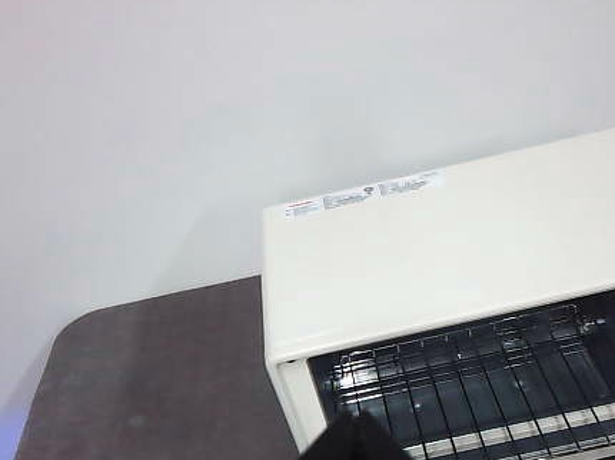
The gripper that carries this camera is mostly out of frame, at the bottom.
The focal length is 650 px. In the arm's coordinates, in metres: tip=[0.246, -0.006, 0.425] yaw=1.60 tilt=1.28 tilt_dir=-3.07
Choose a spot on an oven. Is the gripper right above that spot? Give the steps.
Oven: at (486, 237)
Where the gripper would land: below the picture
Offset right in the picture: about 0.076 m
Offset up in the picture: about 0.361 m
Picture right, in the arm's axes = (cos(yaw), sin(yaw)) = (cos(1.60), sin(1.60)) = (-0.029, 1.000)
Picture up, in the arm's axes = (-sin(yaw), cos(yaw)) = (-1.000, -0.029)
Move = offset right * picture right + offset up * picture up = 0.076 * (-0.029, 1.000) + 0.361 * (-1.000, -0.029) = (-0.363, 0.066) m
Target = tip + move = (0.246, -0.006) + (-0.363, 0.066) = (-0.117, 0.060) m
Distance to move = sqrt((-0.363)^2 + 0.066^2) = 0.369 m
Lined up (within 0.02 m)? 0.369 >= 0.02, so no
